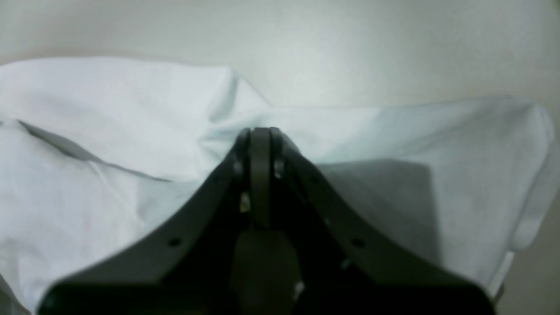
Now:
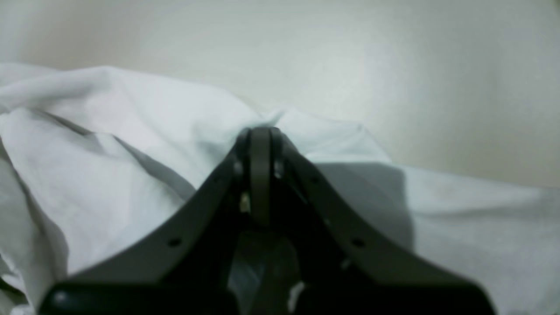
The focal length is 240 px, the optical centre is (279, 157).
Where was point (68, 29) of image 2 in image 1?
out of view
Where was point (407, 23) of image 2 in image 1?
out of view
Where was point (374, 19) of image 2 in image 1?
out of view
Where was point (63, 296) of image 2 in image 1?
on the gripper
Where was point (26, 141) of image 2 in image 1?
out of view
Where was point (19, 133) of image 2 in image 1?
out of view
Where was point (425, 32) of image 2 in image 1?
out of view
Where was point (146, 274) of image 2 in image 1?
on the gripper
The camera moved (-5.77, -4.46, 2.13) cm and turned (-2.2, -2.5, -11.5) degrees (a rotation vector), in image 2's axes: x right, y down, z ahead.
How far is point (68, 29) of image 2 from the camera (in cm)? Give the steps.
In image 1: out of view, so can't triangulate
Estimated depth ≈ 15.0 cm
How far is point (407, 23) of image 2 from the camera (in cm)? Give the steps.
In image 1: out of view, so can't triangulate
Estimated depth ≈ 10.4 cm
